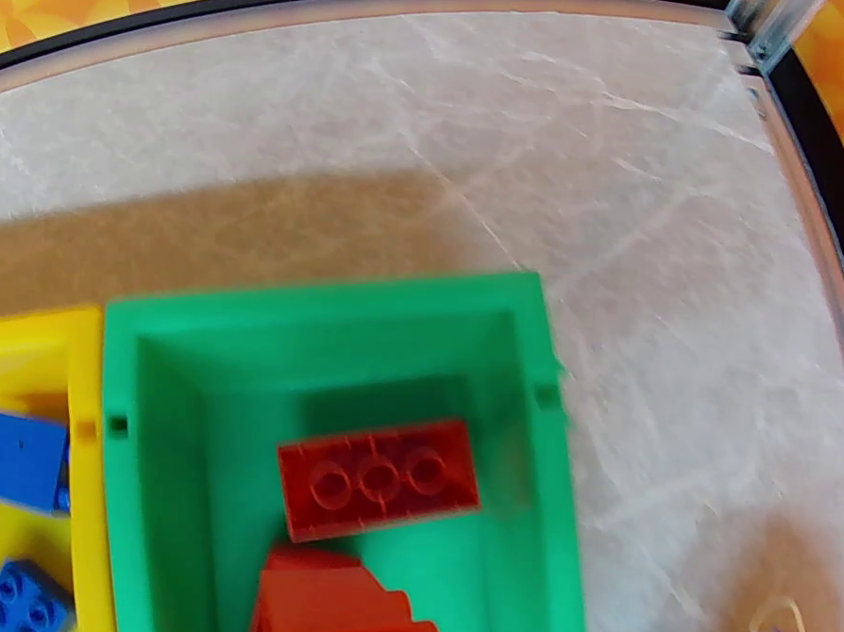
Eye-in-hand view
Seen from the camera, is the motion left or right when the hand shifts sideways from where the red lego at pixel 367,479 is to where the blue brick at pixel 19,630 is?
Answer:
Left.
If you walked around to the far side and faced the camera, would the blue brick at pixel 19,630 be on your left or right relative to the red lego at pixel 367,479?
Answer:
Right.
